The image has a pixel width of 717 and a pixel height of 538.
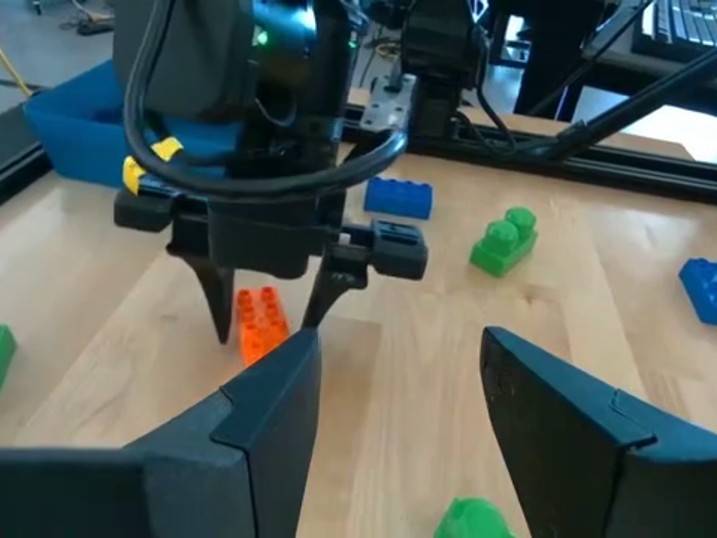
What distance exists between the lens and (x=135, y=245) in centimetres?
39.4

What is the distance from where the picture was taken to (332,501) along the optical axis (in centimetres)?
25.3

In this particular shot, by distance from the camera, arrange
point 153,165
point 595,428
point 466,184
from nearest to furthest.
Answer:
point 595,428 → point 153,165 → point 466,184

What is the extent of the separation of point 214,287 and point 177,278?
87 millimetres

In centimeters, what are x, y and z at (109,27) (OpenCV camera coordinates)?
(-177.2, -171.7, 341.7)

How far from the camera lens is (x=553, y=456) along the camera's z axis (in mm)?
74

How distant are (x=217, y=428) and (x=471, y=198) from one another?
0.47 meters

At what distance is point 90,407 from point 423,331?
0.725 ft

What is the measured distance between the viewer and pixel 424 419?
298 mm

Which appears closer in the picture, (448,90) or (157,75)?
(157,75)

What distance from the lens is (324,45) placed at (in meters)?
0.23

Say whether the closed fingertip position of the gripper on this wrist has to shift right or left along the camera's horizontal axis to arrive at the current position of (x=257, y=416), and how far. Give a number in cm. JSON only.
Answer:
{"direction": "left", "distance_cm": 2.3}

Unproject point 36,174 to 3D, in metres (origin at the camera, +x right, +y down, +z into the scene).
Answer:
(-0.302, -0.089, 0.449)

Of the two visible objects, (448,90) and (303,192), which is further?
(448,90)

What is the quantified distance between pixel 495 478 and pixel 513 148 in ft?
1.30

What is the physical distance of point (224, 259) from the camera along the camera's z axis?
23.4cm

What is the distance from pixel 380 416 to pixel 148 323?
0.17 meters

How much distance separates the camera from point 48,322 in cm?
32.5

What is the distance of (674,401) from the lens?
1.075 feet

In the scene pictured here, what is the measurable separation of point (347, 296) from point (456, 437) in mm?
134

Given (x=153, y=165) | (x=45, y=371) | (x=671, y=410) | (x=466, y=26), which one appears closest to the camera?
(x=153, y=165)

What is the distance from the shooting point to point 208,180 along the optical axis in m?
0.18

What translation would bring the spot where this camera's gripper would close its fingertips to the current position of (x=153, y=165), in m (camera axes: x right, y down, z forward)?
(-0.084, -0.058, 0.066)

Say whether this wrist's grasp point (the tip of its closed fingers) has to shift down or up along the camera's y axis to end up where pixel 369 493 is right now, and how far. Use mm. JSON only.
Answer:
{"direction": "down", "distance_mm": 101}

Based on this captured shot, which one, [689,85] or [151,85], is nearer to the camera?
[151,85]

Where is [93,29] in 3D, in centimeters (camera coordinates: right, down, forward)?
(-186.9, -168.9, 337.9)

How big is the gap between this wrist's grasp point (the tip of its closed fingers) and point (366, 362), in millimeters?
222
